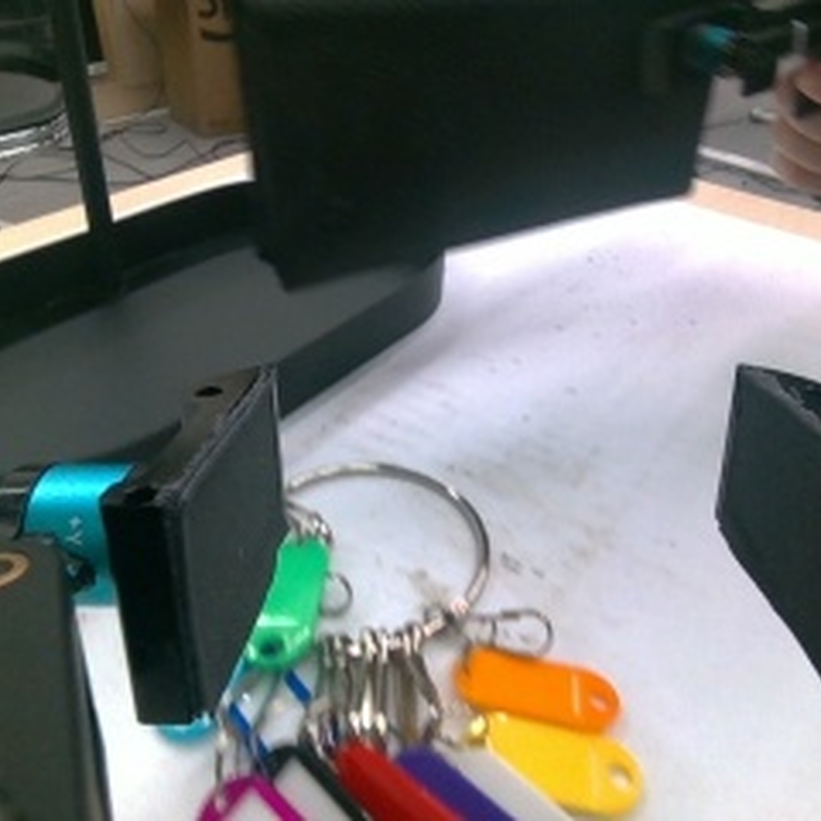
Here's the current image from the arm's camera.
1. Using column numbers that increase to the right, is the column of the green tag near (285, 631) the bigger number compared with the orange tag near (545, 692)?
no
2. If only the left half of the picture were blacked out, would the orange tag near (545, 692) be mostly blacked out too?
no
